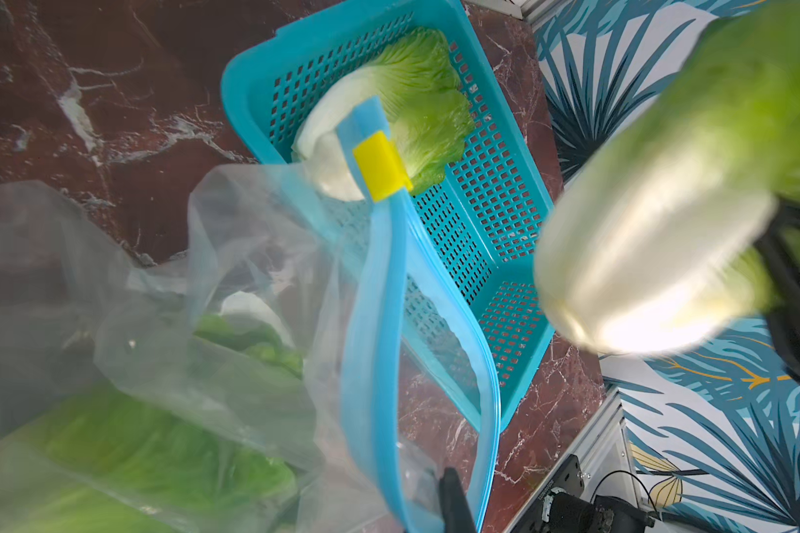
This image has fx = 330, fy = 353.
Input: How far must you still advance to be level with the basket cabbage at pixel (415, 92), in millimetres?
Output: 291
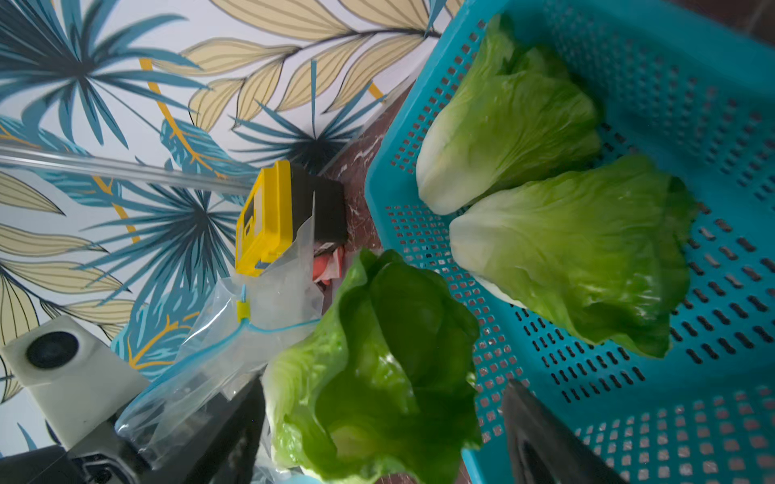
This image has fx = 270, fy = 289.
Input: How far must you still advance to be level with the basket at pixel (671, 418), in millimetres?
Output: 54
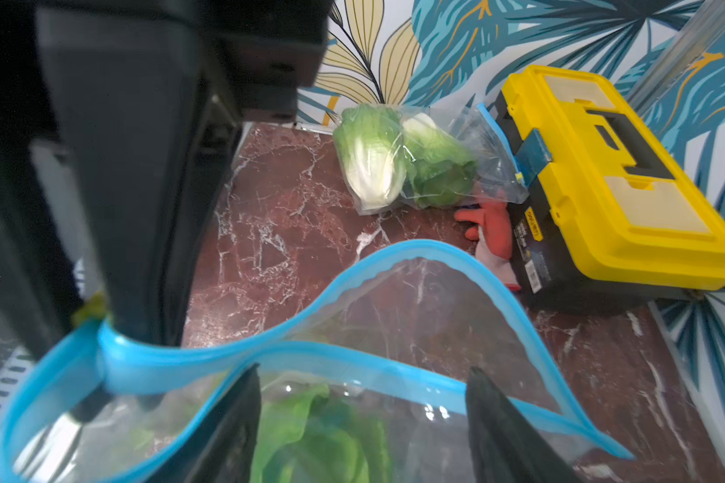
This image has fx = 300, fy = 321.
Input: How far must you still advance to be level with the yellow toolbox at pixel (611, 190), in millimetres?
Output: 260
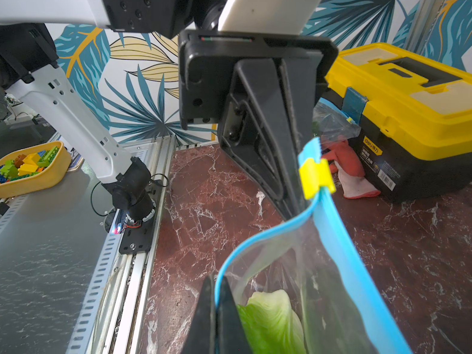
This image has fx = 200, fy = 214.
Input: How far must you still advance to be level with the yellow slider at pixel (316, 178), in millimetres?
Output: 9
